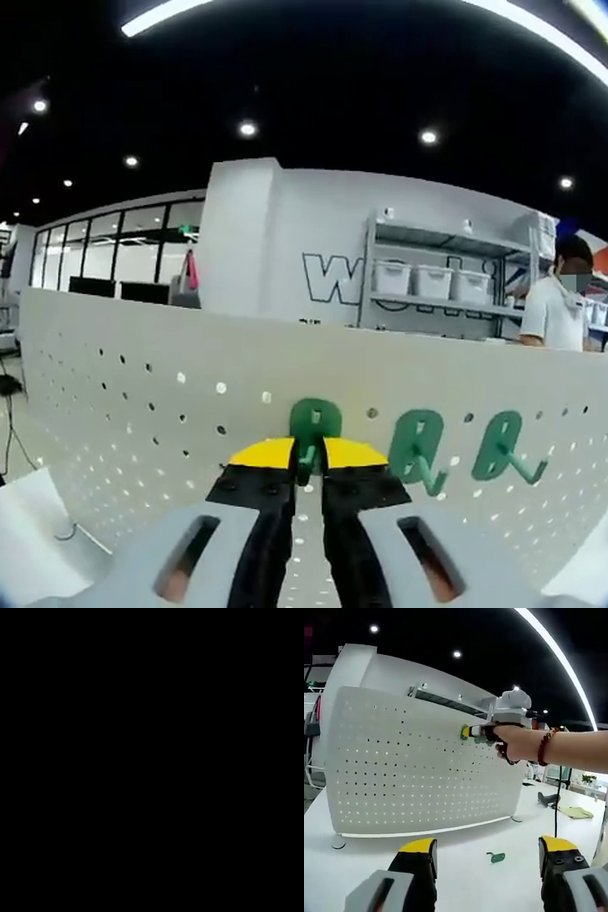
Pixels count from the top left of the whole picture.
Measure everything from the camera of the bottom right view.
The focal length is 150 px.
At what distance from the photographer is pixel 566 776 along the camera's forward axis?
171.7cm

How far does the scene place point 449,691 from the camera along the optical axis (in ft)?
9.590

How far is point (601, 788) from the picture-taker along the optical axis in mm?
2381

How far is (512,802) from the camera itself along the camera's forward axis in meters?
0.596

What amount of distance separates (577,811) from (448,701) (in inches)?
95.82

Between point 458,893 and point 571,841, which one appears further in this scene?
point 571,841

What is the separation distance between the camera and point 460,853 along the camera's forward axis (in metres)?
0.339

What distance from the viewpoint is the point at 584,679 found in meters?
1.851

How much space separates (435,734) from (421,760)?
74 millimetres

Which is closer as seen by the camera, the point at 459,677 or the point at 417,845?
the point at 417,845

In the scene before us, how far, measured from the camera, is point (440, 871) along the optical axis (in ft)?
0.856

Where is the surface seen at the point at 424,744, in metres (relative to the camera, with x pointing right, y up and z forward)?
(-0.080, 0.041, 0.374)

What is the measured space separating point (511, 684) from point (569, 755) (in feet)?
12.534

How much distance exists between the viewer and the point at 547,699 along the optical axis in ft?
11.012

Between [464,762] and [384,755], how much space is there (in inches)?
9.02

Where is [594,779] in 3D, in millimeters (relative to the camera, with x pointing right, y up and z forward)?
(3465, -449, 2526)

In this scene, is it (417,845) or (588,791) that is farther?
(588,791)
